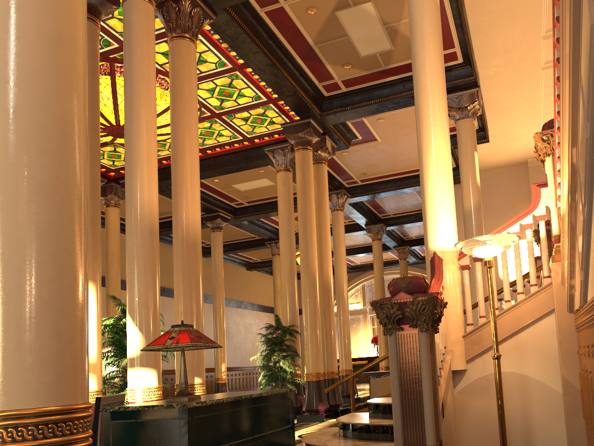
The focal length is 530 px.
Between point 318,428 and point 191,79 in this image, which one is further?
point 318,428

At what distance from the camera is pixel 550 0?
8464 millimetres

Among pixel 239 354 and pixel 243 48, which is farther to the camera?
pixel 239 354

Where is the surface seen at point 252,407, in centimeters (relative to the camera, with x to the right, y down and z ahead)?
(-26, 110, 308)

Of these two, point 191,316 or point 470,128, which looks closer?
point 191,316

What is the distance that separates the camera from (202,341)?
2.90m

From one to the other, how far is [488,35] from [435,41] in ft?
12.6

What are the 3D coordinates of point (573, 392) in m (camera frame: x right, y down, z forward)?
(2.57, 1.53, 4.51)

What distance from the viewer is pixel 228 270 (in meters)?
24.1

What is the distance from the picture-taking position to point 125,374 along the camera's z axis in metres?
6.65

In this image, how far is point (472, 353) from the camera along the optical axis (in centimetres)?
511

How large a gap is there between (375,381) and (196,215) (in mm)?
7879

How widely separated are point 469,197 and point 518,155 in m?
5.54

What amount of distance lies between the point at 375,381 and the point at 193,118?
8371mm

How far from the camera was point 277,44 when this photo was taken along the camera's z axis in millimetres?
9080

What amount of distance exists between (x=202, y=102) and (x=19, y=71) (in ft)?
30.0

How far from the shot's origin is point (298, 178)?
35.7 feet

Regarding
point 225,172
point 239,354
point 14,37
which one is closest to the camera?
point 14,37

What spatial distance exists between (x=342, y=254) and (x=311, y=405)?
19.1ft

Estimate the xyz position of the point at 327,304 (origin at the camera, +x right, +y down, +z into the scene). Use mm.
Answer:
(655, 1671, 10884)

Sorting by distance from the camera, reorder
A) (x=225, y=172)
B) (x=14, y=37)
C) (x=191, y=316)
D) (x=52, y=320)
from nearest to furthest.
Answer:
(x=52, y=320) → (x=14, y=37) → (x=191, y=316) → (x=225, y=172)

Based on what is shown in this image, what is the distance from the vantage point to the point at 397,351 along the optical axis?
359cm

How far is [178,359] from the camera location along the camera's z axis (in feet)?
21.0
